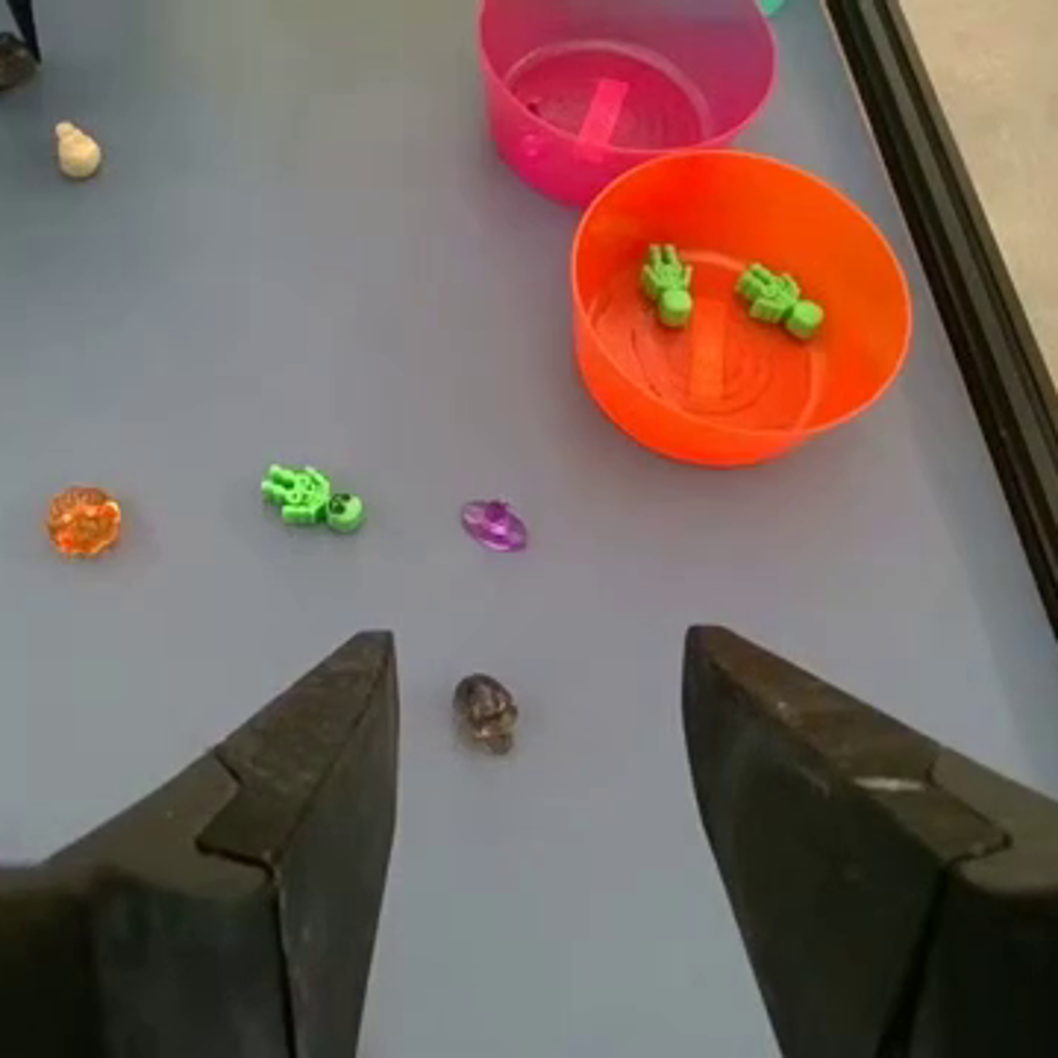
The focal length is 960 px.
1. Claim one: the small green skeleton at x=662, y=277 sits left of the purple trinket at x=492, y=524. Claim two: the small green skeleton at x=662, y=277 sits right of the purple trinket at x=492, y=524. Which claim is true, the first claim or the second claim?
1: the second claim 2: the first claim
1
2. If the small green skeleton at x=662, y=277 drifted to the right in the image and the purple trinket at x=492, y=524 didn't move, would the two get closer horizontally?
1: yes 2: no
2
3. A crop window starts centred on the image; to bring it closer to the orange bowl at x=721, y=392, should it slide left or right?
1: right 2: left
1
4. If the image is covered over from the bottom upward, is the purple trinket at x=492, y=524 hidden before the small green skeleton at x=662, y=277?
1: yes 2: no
1
